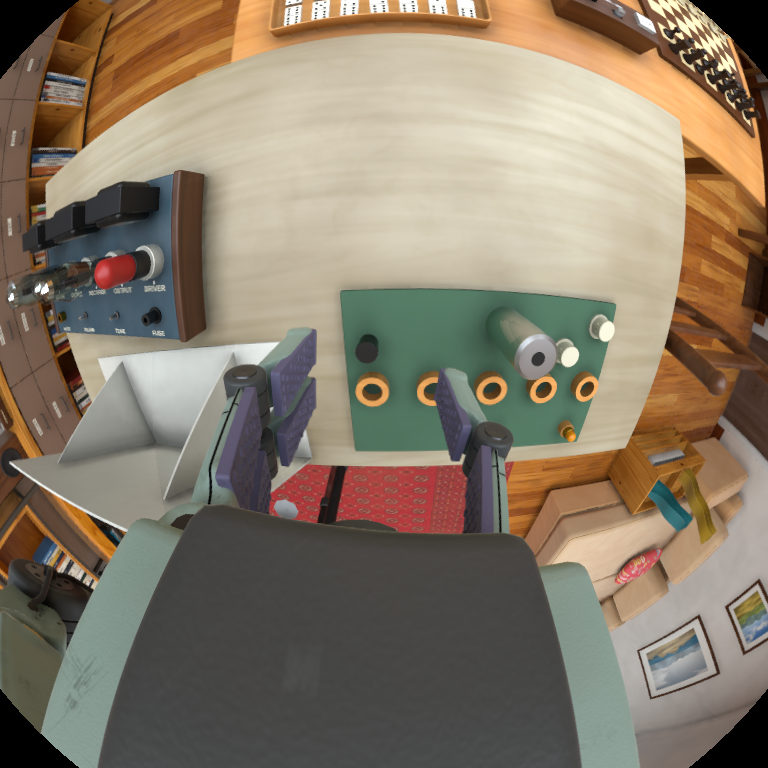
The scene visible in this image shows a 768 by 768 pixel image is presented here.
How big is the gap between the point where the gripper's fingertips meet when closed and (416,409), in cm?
25.8

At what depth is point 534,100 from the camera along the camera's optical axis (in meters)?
0.193

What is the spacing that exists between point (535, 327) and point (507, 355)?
3.8cm

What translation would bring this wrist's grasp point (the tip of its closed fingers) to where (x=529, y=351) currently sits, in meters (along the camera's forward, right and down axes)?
(0.102, 0.130, -0.032)

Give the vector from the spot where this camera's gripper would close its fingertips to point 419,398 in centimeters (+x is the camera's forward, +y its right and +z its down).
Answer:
(22.5, 4.7, 1.3)

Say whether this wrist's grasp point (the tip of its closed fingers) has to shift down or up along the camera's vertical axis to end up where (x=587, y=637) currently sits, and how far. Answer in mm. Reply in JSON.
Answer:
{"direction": "down", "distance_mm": 34}

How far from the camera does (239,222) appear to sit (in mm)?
280

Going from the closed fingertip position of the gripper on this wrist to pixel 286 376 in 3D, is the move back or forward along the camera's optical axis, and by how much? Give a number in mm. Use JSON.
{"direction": "back", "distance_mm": 32}

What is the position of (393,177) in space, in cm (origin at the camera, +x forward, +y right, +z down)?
(25.7, 1.0, -21.6)

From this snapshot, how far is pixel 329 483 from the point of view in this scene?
3.855ft

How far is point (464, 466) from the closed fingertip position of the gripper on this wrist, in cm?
5.1

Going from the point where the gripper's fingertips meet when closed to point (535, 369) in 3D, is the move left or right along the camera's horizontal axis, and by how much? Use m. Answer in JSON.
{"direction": "right", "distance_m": 0.141}

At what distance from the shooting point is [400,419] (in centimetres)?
39.3

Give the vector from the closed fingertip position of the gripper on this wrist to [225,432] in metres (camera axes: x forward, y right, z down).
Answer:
(-0.068, -0.035, 0.008)

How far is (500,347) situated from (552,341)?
0.060m

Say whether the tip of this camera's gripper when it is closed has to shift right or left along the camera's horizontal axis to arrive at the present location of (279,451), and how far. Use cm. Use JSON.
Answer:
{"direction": "left", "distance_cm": 3.7}

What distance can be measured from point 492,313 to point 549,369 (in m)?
0.101

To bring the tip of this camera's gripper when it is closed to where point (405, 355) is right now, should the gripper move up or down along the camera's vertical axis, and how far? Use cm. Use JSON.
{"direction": "up", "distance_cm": 3.8}

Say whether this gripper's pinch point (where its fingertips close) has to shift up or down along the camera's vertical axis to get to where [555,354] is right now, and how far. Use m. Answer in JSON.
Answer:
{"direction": "up", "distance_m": 0.031}

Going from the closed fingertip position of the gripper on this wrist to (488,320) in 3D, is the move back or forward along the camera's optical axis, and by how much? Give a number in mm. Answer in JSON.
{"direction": "forward", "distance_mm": 183}
